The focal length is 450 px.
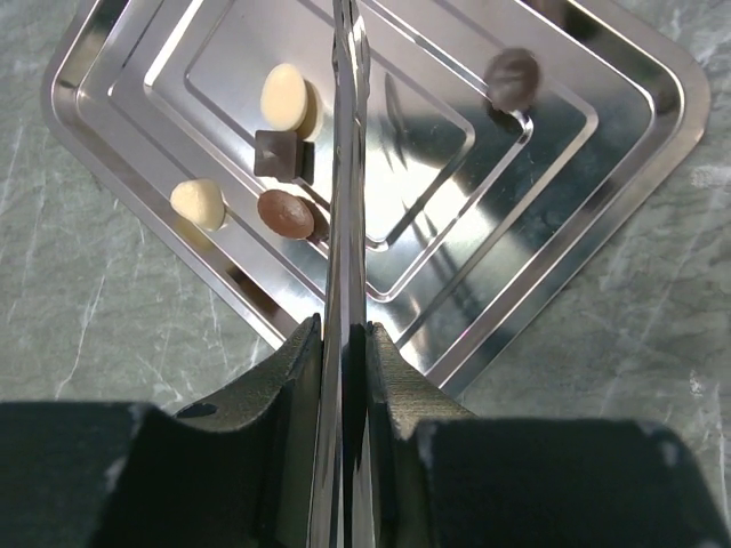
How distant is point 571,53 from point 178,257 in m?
0.266

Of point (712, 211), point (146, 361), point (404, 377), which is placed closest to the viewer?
point (404, 377)

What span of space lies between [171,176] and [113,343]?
12.8 centimetres

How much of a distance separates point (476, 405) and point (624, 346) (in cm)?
8.5

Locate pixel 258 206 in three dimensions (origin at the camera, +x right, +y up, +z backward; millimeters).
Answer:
(-62, 42, -263)

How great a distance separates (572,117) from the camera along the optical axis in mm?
235

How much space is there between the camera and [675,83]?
21.5 centimetres

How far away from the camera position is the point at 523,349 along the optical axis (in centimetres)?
25.0

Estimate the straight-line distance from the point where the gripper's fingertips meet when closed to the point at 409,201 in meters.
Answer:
0.131

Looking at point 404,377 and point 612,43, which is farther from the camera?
point 612,43

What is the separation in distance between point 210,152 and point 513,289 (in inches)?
8.15

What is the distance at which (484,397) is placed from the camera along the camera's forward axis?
0.842 ft

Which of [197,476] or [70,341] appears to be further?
[70,341]

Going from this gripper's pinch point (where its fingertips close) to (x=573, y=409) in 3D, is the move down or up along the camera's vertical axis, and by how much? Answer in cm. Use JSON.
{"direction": "down", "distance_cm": 5.5}

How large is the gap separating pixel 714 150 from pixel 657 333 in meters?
0.096

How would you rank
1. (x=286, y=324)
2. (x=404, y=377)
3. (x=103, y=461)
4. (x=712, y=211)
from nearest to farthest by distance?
(x=103, y=461) → (x=404, y=377) → (x=712, y=211) → (x=286, y=324)

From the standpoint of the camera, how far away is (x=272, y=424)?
2.65 inches

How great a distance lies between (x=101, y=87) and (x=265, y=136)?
0.145 metres

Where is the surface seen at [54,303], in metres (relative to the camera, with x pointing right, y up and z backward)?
(-0.232, -0.020, -0.332)

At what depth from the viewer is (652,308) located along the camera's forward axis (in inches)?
9.13

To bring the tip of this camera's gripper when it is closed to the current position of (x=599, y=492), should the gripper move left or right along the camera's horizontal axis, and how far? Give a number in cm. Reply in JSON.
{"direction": "right", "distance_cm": 2.2}

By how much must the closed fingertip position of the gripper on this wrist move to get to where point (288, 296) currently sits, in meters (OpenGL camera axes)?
(-0.042, 0.005, -0.133)

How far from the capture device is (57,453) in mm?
32

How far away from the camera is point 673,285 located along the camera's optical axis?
0.750 ft

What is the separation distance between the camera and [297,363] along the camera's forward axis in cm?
10.2

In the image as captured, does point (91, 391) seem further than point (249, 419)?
Yes

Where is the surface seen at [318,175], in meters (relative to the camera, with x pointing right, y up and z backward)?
(-0.028, 0.062, -0.273)
